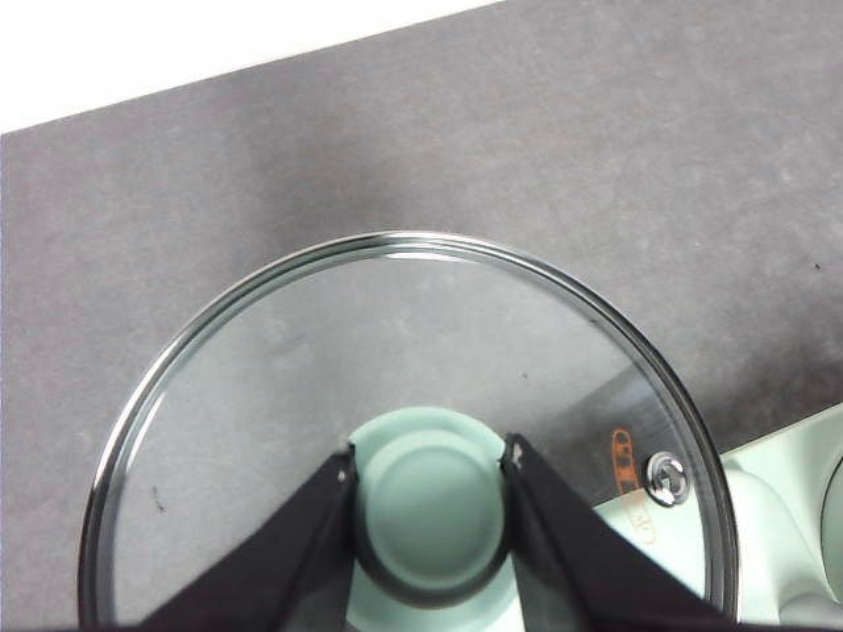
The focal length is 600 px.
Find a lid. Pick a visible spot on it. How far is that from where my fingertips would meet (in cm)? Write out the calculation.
Where the fingertips would meet: pixel (436, 460), depth ≈ 12.3 cm
Lid: pixel (299, 389), depth ≈ 36.0 cm
Forward = object depth − fingertip depth = 36.0 − 12.3 = 23.7 cm
Right of the fingertips ≈ -8.0 cm
Down from the fingertips ≈ 1.4 cm
Total distance = √(forward² + right² + down²) = √(23.7² + (-8.0)² + 1.4²) = 25.1 cm
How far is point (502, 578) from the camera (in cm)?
10.6
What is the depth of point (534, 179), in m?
0.431
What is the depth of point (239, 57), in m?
0.439
